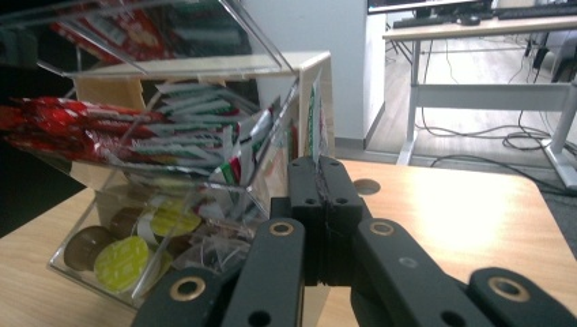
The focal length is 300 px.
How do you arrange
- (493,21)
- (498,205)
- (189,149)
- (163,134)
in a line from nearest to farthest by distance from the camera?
(189,149), (163,134), (498,205), (493,21)

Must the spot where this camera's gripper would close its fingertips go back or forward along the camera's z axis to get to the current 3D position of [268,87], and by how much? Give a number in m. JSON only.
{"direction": "forward", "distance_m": 0.117}

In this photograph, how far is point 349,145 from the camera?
1.984 meters

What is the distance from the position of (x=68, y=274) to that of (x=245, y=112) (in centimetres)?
24.9

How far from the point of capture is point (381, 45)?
2116mm

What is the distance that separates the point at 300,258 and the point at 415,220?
40.6 centimetres

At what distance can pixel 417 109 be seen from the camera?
235.1 cm

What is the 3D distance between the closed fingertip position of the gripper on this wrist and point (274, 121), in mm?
98

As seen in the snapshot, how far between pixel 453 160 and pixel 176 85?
1.848 m

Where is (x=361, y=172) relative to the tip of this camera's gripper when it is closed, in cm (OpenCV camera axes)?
(12.7, 1.1, 43.6)

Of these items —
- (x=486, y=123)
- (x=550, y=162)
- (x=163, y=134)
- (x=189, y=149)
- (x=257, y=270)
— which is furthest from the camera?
(x=486, y=123)

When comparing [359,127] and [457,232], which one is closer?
[457,232]

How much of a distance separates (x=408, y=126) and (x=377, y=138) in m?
0.254

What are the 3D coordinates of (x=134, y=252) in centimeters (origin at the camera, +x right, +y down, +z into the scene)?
(-14.8, 8.6, 28.3)

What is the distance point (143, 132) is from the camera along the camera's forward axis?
24.7cm

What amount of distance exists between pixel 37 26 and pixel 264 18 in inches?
71.69

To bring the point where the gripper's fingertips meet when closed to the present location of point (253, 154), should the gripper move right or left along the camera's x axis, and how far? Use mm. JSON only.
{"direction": "left", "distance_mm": 31}

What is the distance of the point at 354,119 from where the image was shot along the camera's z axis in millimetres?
1912

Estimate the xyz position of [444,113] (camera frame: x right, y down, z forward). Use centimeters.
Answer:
(123.9, -39.0, 233.3)

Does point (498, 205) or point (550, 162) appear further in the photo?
point (550, 162)

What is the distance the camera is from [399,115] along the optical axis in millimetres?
2418

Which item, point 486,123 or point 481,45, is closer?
point 486,123

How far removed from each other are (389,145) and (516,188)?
5.148 feet

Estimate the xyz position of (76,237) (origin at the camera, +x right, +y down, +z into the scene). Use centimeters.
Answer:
(-23.2, 8.2, 32.2)

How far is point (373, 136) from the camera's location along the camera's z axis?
2118 millimetres

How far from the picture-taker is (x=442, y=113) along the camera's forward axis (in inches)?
91.95

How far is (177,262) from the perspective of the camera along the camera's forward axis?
0.943 ft
